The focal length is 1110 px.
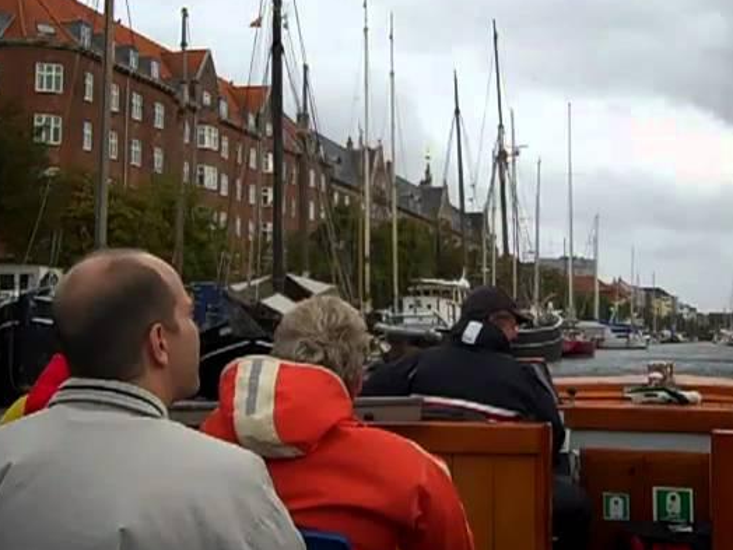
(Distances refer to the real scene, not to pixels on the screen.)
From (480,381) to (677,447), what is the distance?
3.97 feet

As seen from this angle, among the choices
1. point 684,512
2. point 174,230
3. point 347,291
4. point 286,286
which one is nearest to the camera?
point 684,512

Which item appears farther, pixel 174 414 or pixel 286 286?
pixel 286 286

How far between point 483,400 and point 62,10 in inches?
2694

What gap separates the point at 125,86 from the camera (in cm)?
6628

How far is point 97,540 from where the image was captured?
1.62 m

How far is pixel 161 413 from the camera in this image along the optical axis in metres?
1.84

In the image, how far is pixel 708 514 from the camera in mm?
4800

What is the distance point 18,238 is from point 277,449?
39.4 metres

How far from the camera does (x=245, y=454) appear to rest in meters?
1.77

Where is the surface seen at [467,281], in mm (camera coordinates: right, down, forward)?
(4620, 318, 50292)

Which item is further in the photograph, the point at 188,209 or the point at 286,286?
the point at 188,209

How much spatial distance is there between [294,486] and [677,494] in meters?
2.75

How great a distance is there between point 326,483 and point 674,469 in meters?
2.71

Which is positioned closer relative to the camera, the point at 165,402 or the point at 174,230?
the point at 165,402

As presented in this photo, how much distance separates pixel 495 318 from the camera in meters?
4.50

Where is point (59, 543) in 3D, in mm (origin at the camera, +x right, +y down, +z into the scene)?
(-454, 397, 1651)

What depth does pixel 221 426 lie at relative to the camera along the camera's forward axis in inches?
103

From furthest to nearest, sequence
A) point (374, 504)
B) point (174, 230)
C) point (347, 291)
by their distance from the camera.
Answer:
point (174, 230) > point (347, 291) > point (374, 504)

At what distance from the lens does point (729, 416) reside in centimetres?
486

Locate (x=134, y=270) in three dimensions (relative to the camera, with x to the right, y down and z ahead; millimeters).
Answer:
(-395, -7, 1893)

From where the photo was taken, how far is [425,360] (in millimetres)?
4399

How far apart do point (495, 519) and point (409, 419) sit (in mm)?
461
